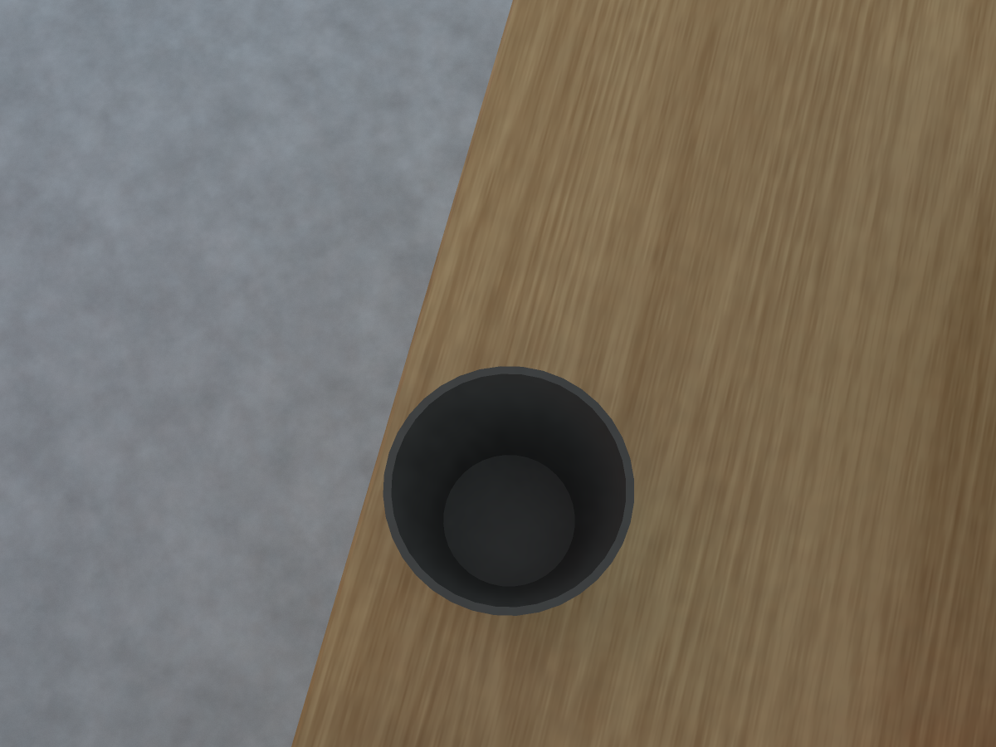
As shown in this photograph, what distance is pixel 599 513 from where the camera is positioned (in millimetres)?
451

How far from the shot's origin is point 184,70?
1.404 metres

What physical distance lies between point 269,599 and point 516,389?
876 mm

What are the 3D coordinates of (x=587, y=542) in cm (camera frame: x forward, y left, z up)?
(45.8, -3.6, -6.8)

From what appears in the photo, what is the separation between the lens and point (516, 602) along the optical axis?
0.415 metres

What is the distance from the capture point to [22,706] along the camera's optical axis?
1212 millimetres

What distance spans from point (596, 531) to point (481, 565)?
6.8cm

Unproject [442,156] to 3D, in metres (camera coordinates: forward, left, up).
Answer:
(1.370, 0.067, 0.263)

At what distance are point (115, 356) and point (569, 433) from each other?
0.979 metres

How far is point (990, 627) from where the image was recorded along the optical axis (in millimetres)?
489

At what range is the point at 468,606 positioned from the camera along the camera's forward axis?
15.78 inches

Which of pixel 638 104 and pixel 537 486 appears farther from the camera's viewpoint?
pixel 638 104

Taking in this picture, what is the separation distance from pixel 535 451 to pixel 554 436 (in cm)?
2.7

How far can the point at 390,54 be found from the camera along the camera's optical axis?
1.406 meters

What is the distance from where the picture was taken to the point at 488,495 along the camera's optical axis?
50.2 centimetres

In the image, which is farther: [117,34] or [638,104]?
[117,34]

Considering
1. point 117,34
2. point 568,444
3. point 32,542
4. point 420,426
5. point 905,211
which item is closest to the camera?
point 420,426
